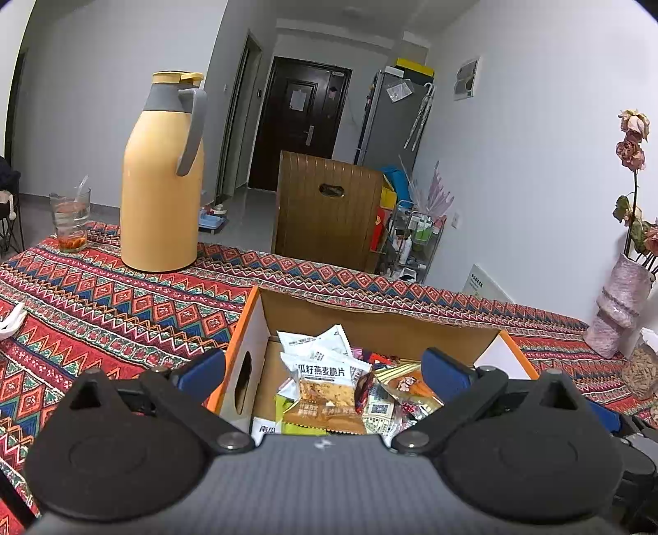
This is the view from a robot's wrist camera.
**Question:** Next: pixel 463,47 or pixel 513,169, which is closer to the camera? Tell me briefly.
**Answer:** Looks like pixel 513,169.

**Question:** Next: pixel 554,392 or pixel 559,205, which is closer to the camera? Tell me briefly.
**Answer:** Looks like pixel 554,392.

**Question:** Next: pixel 421,154 or pixel 373,182, which is closer to the camera? Tell me briefly.
**Answer:** Looks like pixel 373,182.

**Question:** What is the Euclidean distance between pixel 463,47 and pixel 554,392? Tell me briefly.
**Answer:** 2.78 m

**Question:** Depth reading at pixel 415,150? Tell me briefly.
**Answer:** It's roughly 2.75 m from the lens.

**Question:** Determine the distance from pixel 559,205 to pixel 415,150. Tell me briefly.
**Answer:** approx 2.09 m

